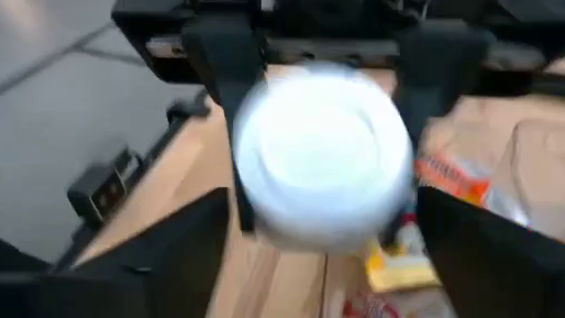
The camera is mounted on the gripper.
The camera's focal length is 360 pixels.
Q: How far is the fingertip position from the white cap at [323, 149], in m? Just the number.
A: 0.022
